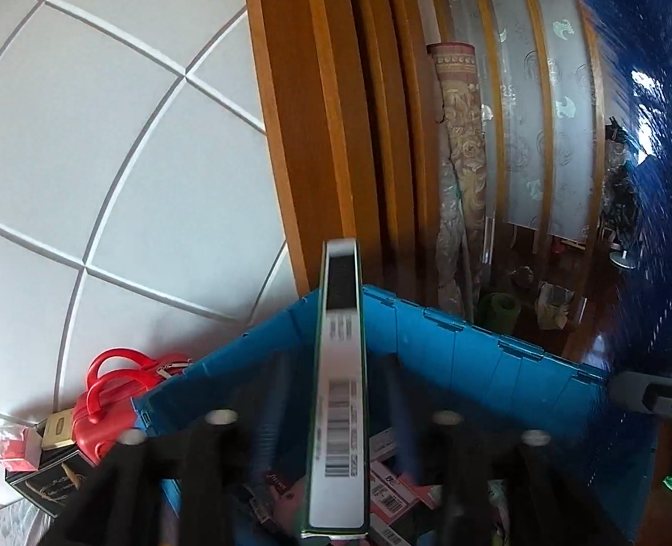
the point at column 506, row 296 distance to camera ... 120.9 cm.
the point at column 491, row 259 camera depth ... 128.2 cm.
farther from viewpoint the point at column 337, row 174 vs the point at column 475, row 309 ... The point at column 475, row 309.
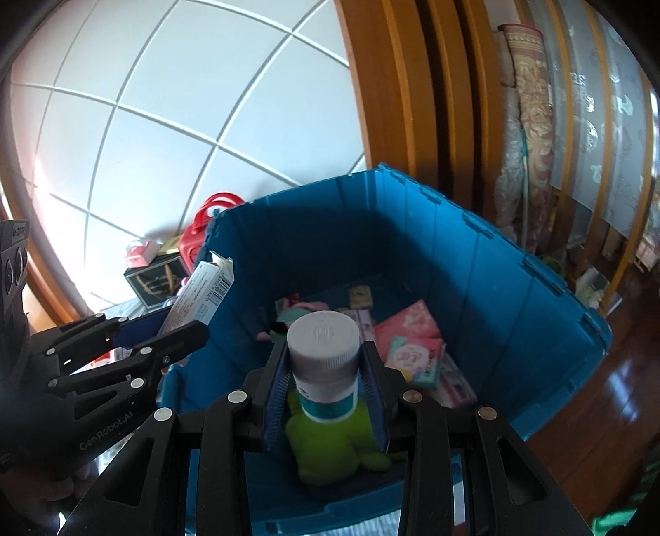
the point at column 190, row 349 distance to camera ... 13.9 cm.
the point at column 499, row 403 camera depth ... 28.8 cm.
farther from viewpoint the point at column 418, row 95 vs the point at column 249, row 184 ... The point at column 249, row 184.
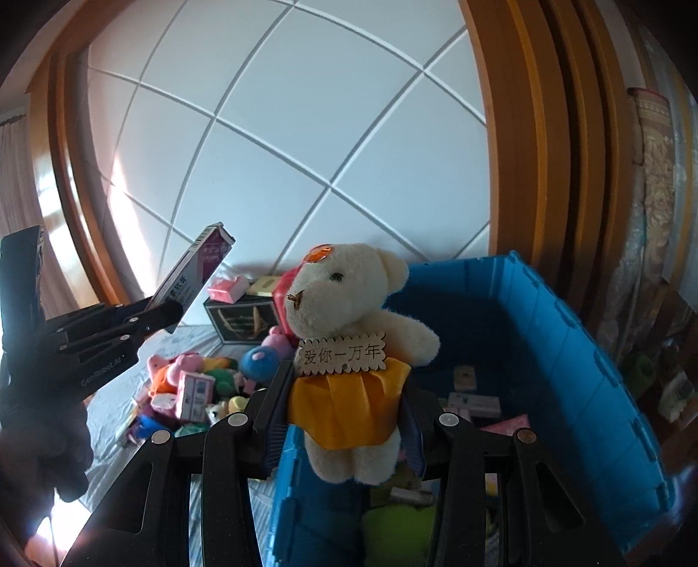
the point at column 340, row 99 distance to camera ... 56.5 cm.
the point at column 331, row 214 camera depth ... 74.8 cm.
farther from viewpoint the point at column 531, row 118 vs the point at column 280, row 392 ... The point at column 531, row 118.
